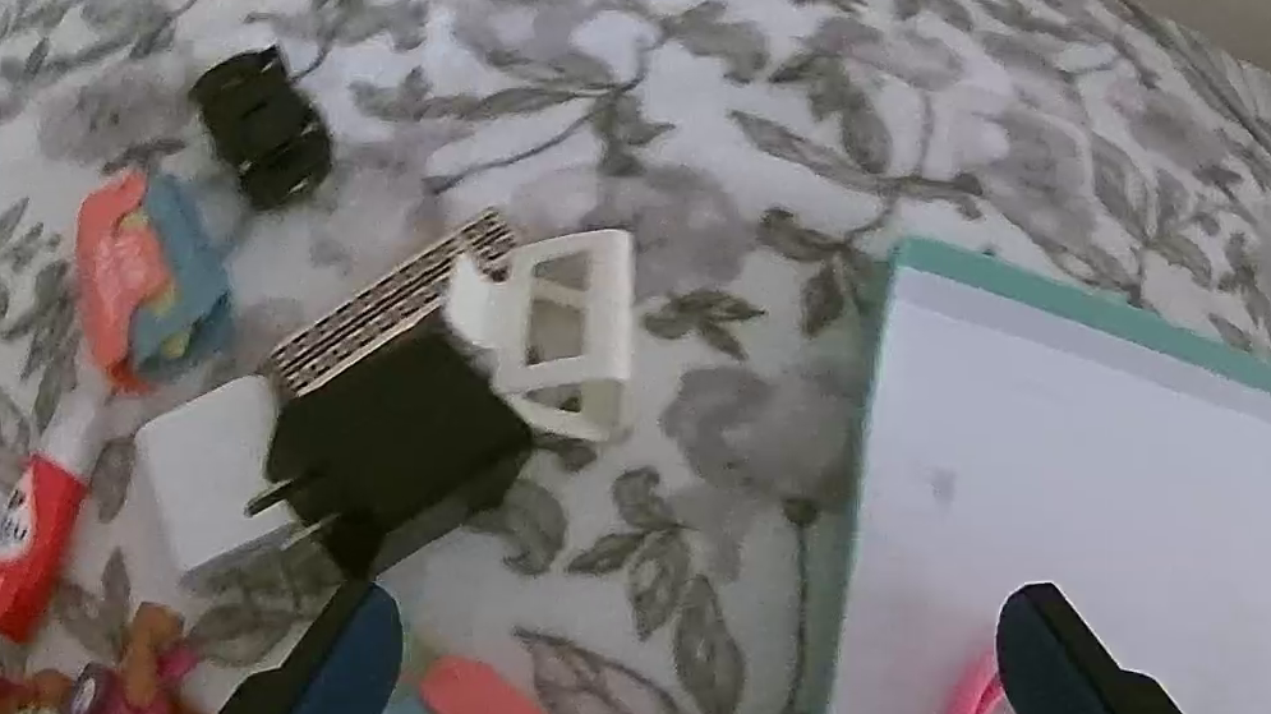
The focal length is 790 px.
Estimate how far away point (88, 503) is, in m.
0.17
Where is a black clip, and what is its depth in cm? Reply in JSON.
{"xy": [261, 123], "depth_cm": 21.2}
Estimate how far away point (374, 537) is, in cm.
15.0
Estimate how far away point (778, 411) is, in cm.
22.6
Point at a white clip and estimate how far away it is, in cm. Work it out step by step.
Pixel: (552, 331)
Endpoints: (456, 336), (632, 336)
Span in pixels = 632 - 456 = 176 px
Real span ≈ 4.4 cm
Depth = focal length * real span / span in pixels = 790 * 4.4 / 176 = 19.8 cm
